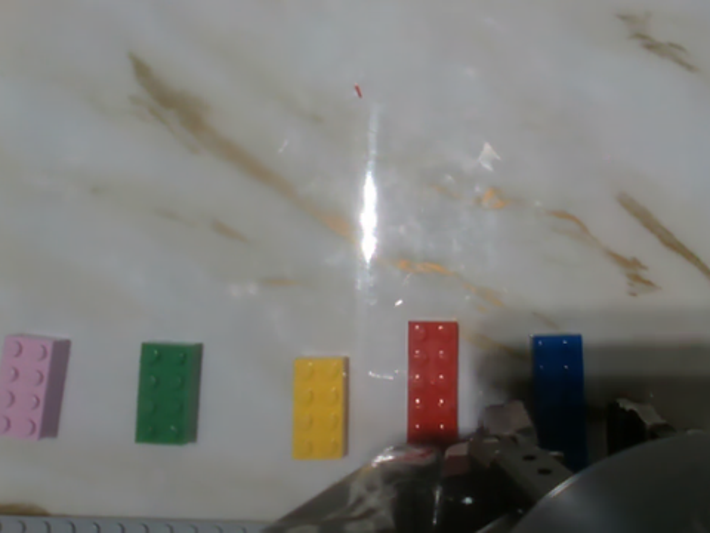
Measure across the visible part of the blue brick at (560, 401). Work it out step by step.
Actual size ≈ 1.6 cm
Endpoints: (535, 403), (585, 401)
Size in the image = √((585 − 535)² + (403 − 401)²) = 50 px
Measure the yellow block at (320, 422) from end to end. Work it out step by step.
Actual size ≈ 3.2 cm
Endpoints: (320, 357), (320, 458)
Size in the image = 458 − 357 = 101 px
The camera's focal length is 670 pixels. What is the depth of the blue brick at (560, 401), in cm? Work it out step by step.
Distance = focal length × actual size ÷ size in the image = 670 × 1.6 ÷ 50 = 21.4 cm
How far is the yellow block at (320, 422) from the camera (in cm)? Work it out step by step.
Distance = focal length × actual size ÷ size in the image = 670 × 3.2 ÷ 101 = 21.2 cm
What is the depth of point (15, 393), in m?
0.214
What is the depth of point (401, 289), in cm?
22.5
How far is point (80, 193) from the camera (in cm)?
22.5
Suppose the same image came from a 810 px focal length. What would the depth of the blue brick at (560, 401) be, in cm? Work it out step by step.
Distance = focal length × actual size ÷ size in the image = 810 × 1.6 ÷ 50 = 25.9 cm
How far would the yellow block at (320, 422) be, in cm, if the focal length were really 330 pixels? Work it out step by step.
Distance = focal length × actual size ÷ size in the image = 330 × 3.2 ÷ 101 = 10.5 cm
